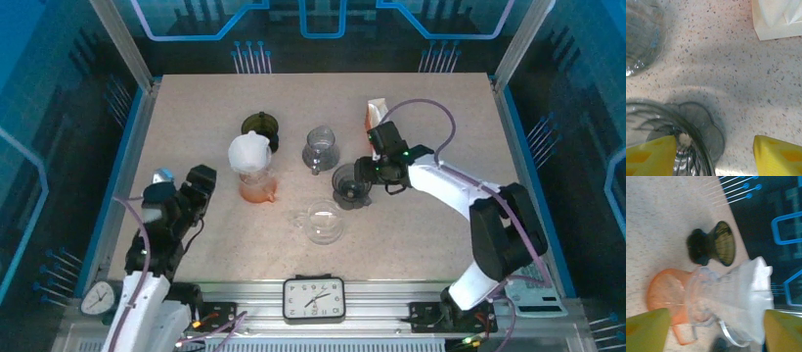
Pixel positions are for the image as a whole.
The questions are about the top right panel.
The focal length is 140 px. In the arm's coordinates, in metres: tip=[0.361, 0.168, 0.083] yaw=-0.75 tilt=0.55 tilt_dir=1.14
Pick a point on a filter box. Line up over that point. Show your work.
Filter box: pixel (781, 18)
Spot straight below the gripper: (714, 142)
Offset right in the image ≈ 0.057 m
Offset up in the image ≈ 0.104 m
Image right, in the arm's axes = (cos(yaw), sin(yaw)) = (cos(-0.75), sin(-0.75)) = (0.732, -0.682)
Image up, in the arm's axes = (-sin(yaw), cos(yaw)) = (0.682, 0.732)
Move = offset right × image right + offset up × image up = 0.057 × (0.732, -0.682) + 0.104 × (0.682, 0.732) = (0.113, 0.037) m
Goal = tip + move = (0.361, 0.168) + (0.113, 0.037) = (0.474, 0.205) m
Distance to move = √(0.113² + 0.037²) = 0.119 m
Lined up to begin with (within 0.02 m)? 0.119 ≥ 0.02, so no
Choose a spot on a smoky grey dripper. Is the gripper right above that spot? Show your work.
Smoky grey dripper: pixel (649, 128)
Spot straight below the gripper: (714, 142)
Offset right in the image ≈ -0.067 m
Offset up in the image ≈ 0.002 m
Image right, in the arm's axes = (cos(yaw), sin(yaw)) = (cos(-0.75), sin(-0.75)) = (0.732, -0.682)
Image up, in the arm's axes = (-sin(yaw), cos(yaw)) = (0.682, 0.732)
Move = offset right × image right + offset up × image up = -0.067 × (0.732, -0.682) + 0.002 × (0.682, 0.732) = (-0.048, 0.047) m
Goal = tip + move = (0.361, 0.168) + (-0.048, 0.047) = (0.313, 0.215) m
Distance to move = √((-0.048)² + 0.047²) = 0.067 m
Lined up (within 0.02 m)? 0.067 ≥ 0.02, so no
